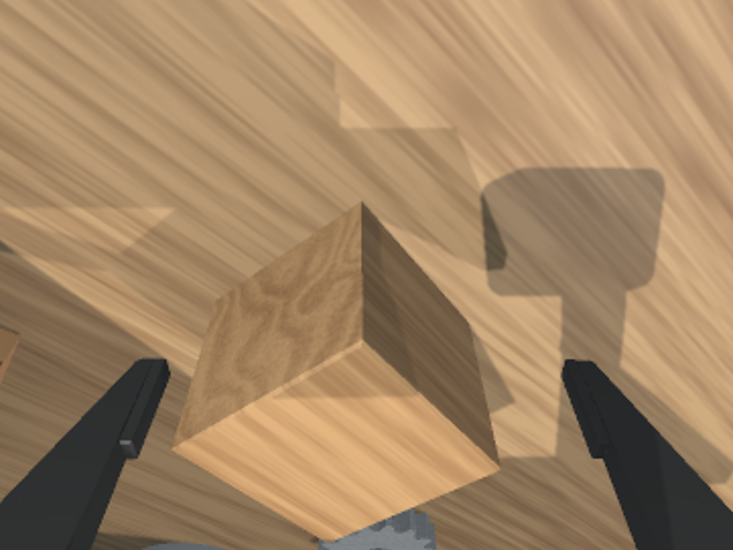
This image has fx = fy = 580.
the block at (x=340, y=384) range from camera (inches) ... 4
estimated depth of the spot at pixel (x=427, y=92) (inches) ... 4
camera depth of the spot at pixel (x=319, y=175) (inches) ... 5
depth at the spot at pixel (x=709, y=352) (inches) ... 6
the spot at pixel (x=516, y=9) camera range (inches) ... 4
